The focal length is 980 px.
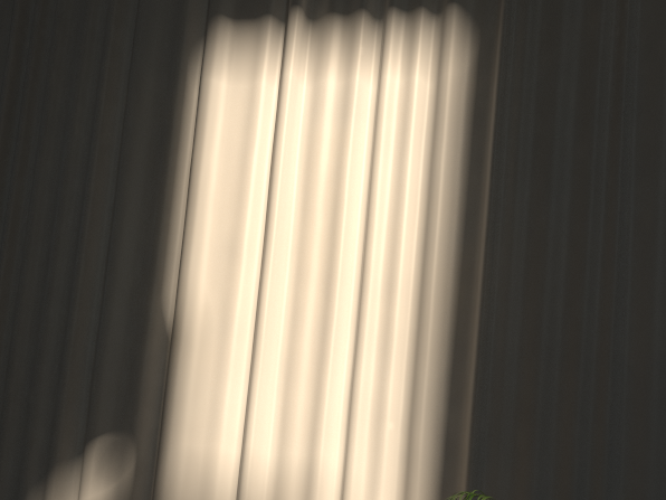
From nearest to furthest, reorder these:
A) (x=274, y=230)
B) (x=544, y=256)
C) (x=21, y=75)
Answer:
(x=544, y=256) < (x=274, y=230) < (x=21, y=75)

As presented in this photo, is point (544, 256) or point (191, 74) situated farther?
point (191, 74)

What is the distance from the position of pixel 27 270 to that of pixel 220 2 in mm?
2253

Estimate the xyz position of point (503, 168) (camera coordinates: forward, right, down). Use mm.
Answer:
(6138, 1027, -482)

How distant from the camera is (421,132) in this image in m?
6.34

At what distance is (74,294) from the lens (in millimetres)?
6603

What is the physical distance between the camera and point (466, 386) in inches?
230

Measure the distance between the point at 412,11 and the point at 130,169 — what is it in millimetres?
2121

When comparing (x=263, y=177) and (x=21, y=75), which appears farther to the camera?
(x=21, y=75)

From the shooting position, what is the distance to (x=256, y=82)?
263 inches

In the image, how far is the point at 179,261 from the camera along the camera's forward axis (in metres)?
6.60

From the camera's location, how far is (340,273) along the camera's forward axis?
6.19 meters

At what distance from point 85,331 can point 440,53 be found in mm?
2952

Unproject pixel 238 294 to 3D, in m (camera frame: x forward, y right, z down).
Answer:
(6.34, -0.61, 0.29)

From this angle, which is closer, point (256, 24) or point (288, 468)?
point (288, 468)

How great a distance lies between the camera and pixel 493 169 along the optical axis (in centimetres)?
604

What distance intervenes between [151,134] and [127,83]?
1.58 ft

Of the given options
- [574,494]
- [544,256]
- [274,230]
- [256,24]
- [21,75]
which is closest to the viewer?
[574,494]

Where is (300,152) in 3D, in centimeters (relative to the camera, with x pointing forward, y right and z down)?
(653, -22, -62)

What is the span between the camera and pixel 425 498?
571 centimetres

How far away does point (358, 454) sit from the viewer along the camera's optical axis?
5.86 metres

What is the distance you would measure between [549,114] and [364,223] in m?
1.27

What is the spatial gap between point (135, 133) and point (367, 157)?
5.33ft
